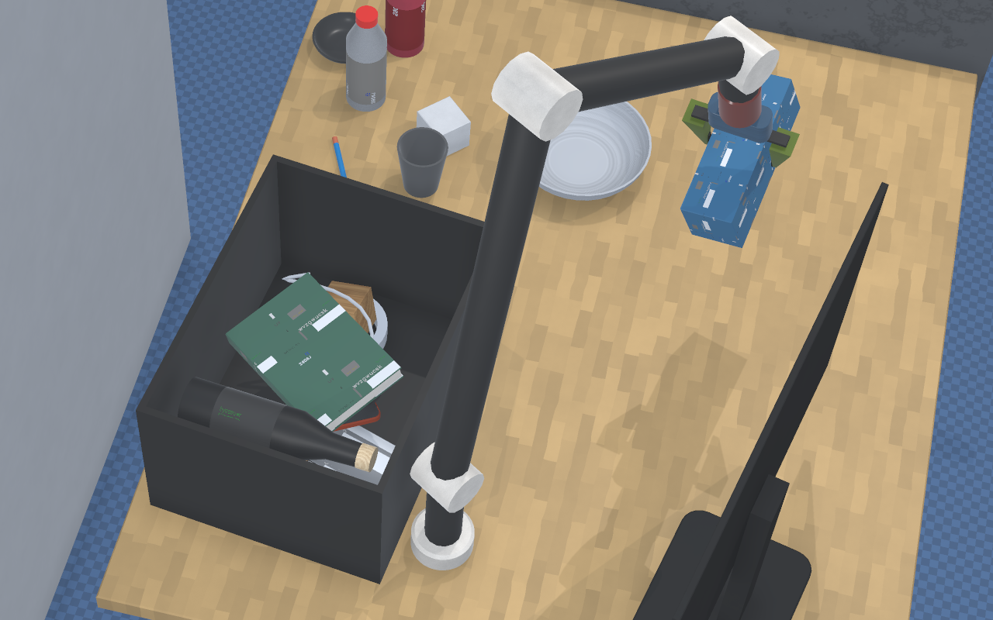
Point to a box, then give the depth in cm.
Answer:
(736, 173), 247.9 cm

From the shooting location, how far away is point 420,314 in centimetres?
279.6

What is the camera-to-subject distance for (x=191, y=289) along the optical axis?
151.40 inches

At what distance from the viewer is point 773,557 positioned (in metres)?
2.614

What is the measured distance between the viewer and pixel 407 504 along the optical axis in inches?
101.86

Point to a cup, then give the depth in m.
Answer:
[422,160], 2.917 m

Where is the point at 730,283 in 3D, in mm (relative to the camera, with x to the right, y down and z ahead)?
(311, -36, 2856)

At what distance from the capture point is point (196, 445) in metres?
2.453

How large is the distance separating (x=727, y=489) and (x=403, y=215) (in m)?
0.529

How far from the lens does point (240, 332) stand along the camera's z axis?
2581 millimetres

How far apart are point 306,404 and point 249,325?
0.134m

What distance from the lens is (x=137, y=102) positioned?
3.347m

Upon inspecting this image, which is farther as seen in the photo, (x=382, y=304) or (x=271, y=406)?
(x=382, y=304)

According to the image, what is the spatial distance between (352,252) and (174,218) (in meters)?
1.076

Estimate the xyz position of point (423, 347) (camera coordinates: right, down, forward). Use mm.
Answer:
(-95, 49, 2767)

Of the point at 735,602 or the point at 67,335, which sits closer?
the point at 735,602

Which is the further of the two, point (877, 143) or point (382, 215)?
point (877, 143)

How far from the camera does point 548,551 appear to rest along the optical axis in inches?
102.87

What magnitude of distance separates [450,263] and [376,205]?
122 mm
